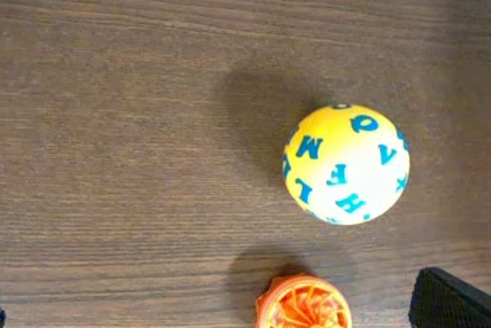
[request] The yellow ball at (347, 159) — how wide is it in reality? Reply in plain English.
[reply] The physical width of the yellow ball at (347, 159) comes out to 6.3 centimetres.
